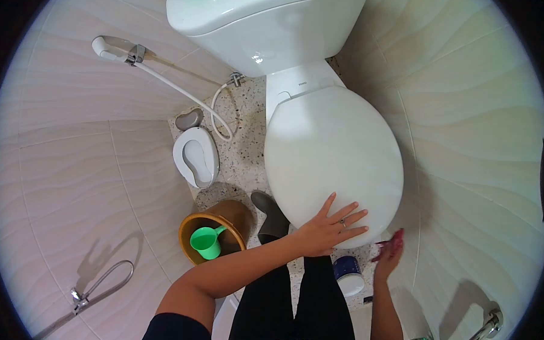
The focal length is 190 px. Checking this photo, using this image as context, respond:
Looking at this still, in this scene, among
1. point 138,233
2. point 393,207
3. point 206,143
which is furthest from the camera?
point 206,143

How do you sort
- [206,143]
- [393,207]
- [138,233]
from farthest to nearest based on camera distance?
1. [206,143]
2. [138,233]
3. [393,207]

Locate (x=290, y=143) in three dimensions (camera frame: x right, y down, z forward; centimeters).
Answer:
(4.8, -6.8, 47.4)

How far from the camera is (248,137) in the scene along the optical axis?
976mm

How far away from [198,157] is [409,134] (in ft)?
3.234

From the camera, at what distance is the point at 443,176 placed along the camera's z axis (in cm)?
29.1

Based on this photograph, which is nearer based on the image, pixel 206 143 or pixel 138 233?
pixel 138 233

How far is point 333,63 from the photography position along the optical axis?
81.9 cm

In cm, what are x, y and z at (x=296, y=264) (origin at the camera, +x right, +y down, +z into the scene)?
(15.3, 59.0, 104.7)

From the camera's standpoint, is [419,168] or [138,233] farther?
[138,233]

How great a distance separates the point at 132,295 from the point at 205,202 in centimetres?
70.6

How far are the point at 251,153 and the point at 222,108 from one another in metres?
0.294

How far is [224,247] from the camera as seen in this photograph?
35.59 inches

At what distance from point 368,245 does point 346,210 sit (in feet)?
2.811

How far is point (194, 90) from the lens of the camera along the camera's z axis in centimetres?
79.5

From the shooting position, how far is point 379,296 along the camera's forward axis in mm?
341

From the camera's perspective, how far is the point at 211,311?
241mm

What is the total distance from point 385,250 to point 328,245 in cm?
25.4

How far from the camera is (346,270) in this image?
871 mm

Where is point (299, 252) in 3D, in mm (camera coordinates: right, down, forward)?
(56, 162, 340)

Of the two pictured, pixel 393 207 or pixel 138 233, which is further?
pixel 138 233

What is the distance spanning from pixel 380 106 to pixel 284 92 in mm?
342

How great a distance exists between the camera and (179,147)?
1003mm
